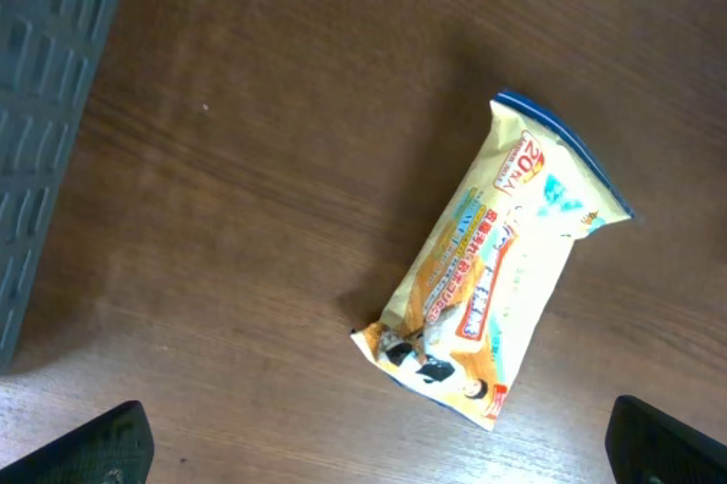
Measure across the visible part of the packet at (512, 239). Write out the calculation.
Actual size ≈ 19.7 cm
Edge pixels: (421, 393), (575, 135)
Apparent size = √((575 - 421)² + (393 - 135)²) = 300 px
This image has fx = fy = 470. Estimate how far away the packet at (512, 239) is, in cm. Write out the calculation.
Depth = focal length · actual size / apparent size = 470 · 19.7 / 300 = 30.9 cm
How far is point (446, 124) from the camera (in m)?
0.331
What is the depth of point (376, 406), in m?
0.356
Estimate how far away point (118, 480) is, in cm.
8.4
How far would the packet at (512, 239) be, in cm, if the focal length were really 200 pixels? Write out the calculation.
Depth = focal length · actual size / apparent size = 200 · 19.7 / 300 = 13.1 cm
